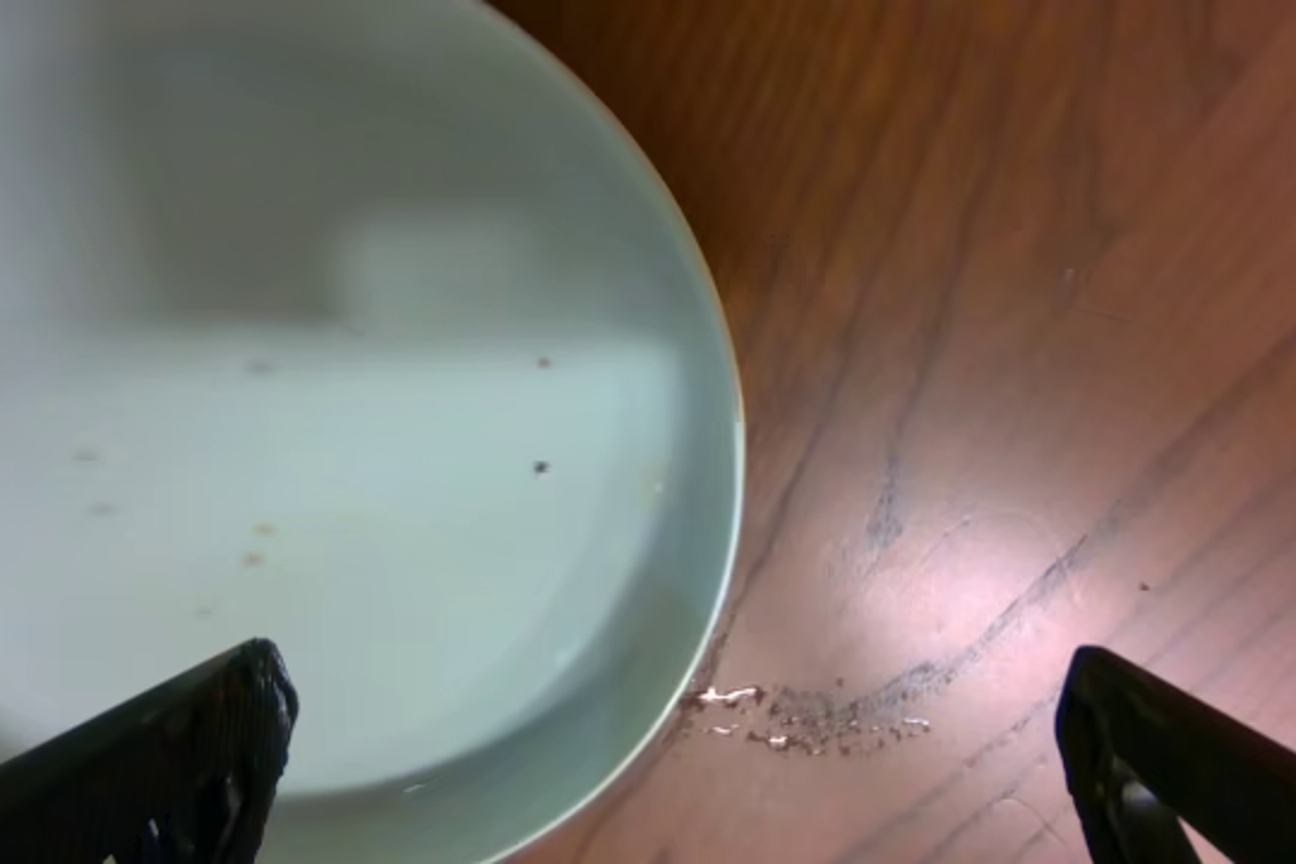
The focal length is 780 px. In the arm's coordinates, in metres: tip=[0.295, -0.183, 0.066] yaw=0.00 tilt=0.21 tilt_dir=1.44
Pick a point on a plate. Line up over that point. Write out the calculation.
Plate: at (322, 397)
Where the gripper would land: (656, 518)
Gap right in the picture: about -0.066 m
Gap up in the picture: about 0.027 m
Picture right, in the arm's axes = (cos(yaw), sin(yaw)) = (cos(0.00), sin(0.00)) = (1.000, 0.000)
Picture up, in the arm's axes = (-sin(yaw), cos(yaw)) = (0.000, 1.000)
Move = gap right * picture right + gap up * picture up = -0.066 * (1.000, 0.000) + 0.027 * (0.000, 1.000) = (-0.066, 0.027) m
New position = tip + move = (0.295, -0.183) + (-0.066, 0.027) = (0.229, -0.156) m
Distance to move = sqrt((-0.066)^2 + 0.027^2) = 0.071 m
Already lined up (within 0.02 m)? 0.071 >= 0.02, so no
